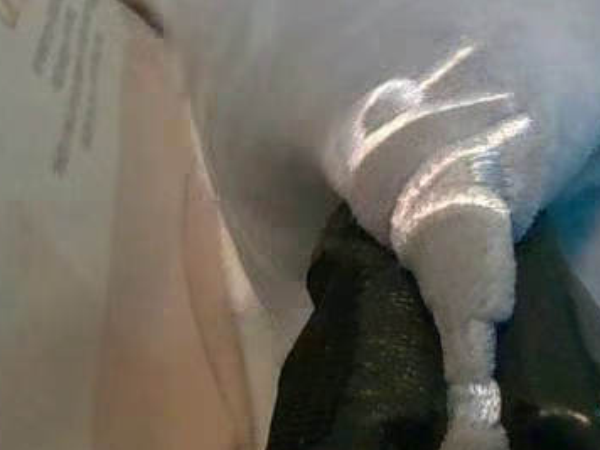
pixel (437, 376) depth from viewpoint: 62 mm
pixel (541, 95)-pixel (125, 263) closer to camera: Pixel (541, 95)
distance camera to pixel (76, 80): 587 mm
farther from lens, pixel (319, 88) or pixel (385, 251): Pixel (319, 88)
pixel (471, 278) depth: 63 mm
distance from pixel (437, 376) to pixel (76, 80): 575 mm
